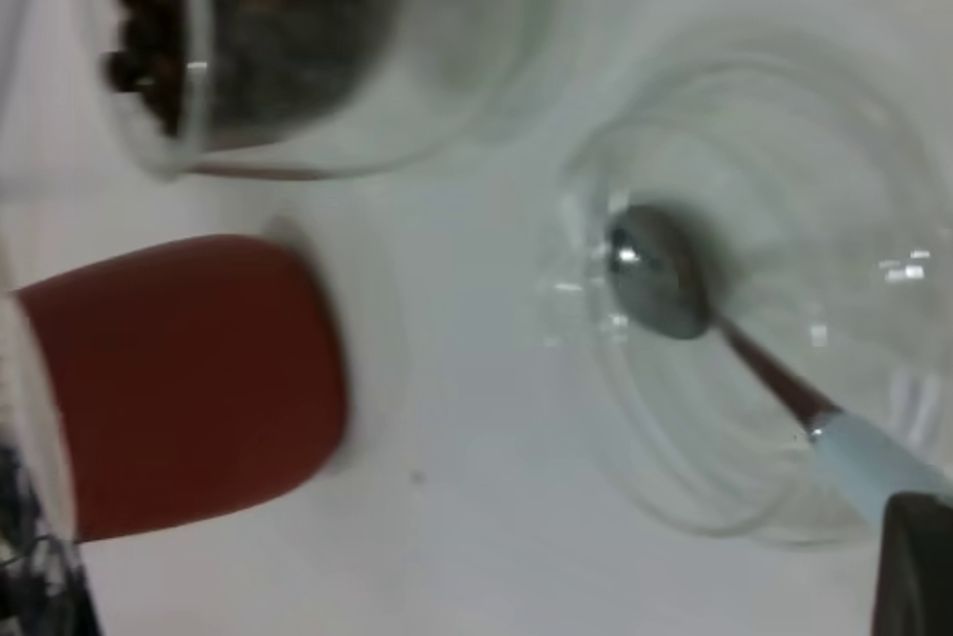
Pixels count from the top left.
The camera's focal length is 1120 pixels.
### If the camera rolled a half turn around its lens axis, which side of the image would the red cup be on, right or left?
right

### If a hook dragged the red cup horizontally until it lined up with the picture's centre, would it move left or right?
right

